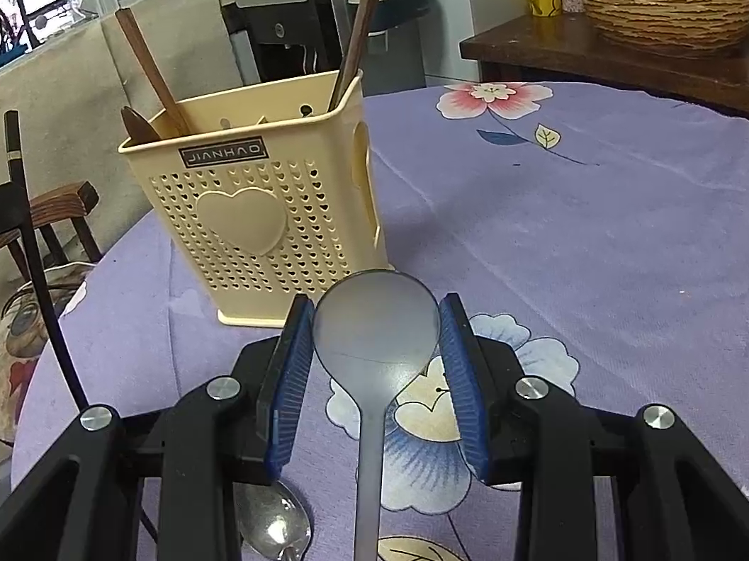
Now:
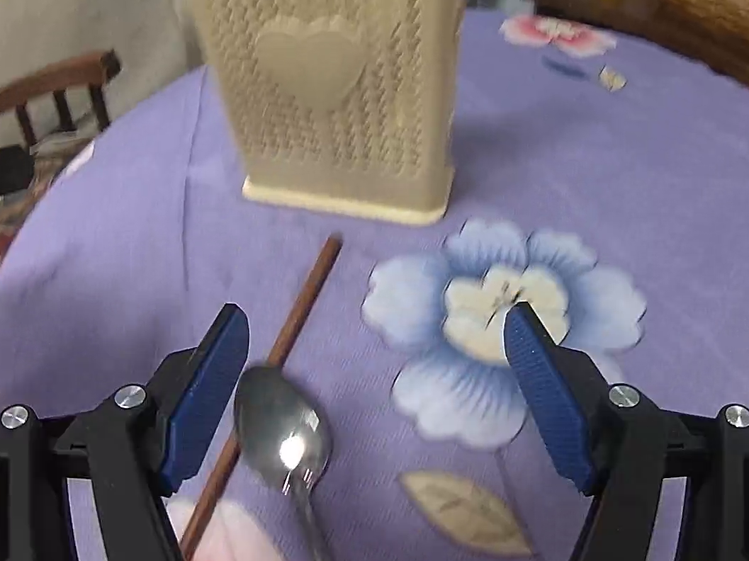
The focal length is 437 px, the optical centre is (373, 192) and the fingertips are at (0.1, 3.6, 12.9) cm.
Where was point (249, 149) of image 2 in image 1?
[214, 288]
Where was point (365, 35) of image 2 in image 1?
[279, 191]
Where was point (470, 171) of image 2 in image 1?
[411, 266]
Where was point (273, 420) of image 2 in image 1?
[261, 509]
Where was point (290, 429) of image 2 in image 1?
[276, 514]
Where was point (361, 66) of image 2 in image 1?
[283, 215]
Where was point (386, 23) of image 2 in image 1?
[293, 183]
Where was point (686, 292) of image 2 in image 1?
[619, 344]
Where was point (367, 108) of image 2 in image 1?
[297, 247]
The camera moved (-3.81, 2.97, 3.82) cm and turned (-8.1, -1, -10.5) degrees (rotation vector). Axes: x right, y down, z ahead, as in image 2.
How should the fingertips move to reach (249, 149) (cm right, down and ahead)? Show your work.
Same point in image 1: (214, 288)
Lens distortion: too large to triangulate
Depth by eye ≈ 25.7 cm
Right of the camera ≈ -7.5 cm
Down from the camera ≈ -2.7 cm
From the fingertips = (right, down, depth) - fingertips = (-7.5, -2.7, 25.7) - (0.1, 3.6, 12.9) = (-7.6, -6.3, 12.8) cm
Is that point where the fingertips would close? no
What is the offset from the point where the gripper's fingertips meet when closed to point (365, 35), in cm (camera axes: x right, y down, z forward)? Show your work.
Same point in image 1: (279, 191)
Lens distortion: too large to triangulate
Depth by eye ≈ 18.6 cm
Right of the camera ≈ -0.4 cm
Down from the camera ≈ -7.0 cm
From the fingertips = (right, down, depth) - fingertips = (-0.4, -7.0, 18.6) - (0.1, 3.6, 12.9) = (-0.5, -10.6, 5.7) cm
Is that point where the fingertips would close? no
